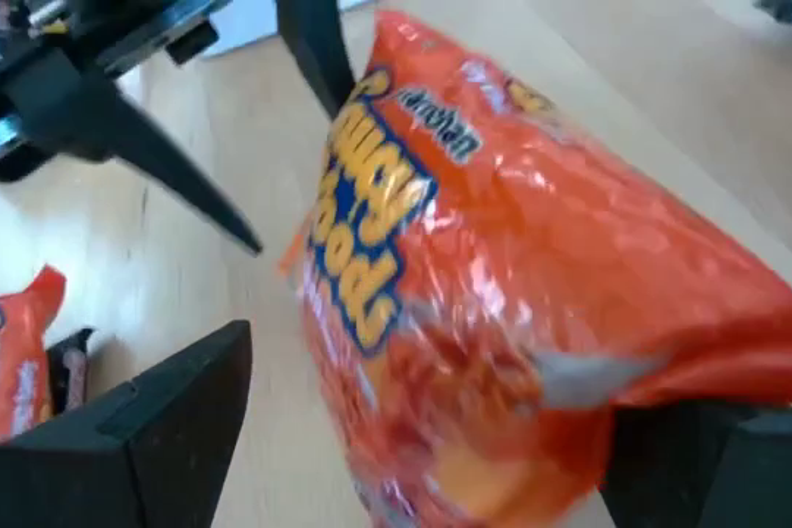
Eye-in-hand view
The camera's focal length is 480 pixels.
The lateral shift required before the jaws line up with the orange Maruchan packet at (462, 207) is 1 cm right.
